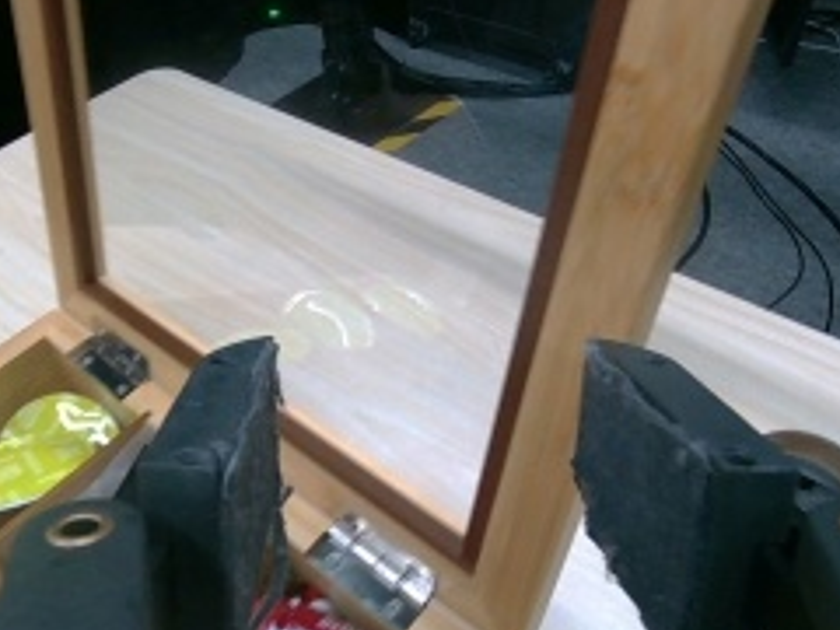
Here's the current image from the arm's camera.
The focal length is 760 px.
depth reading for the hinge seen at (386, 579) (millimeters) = 223
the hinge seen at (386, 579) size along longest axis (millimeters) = 37
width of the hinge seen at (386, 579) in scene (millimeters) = 17
